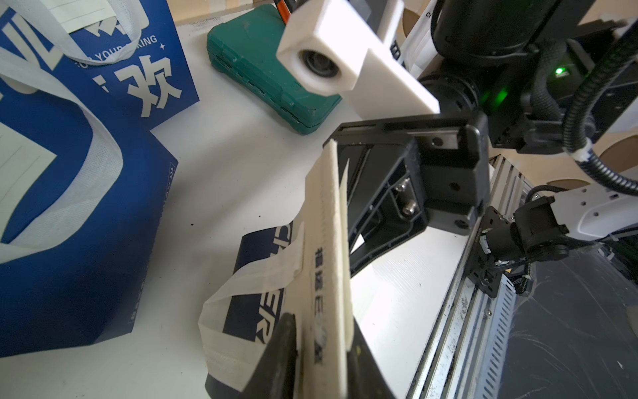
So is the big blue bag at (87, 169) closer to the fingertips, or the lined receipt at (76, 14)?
The big blue bag

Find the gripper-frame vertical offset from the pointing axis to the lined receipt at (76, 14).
Up 141 mm

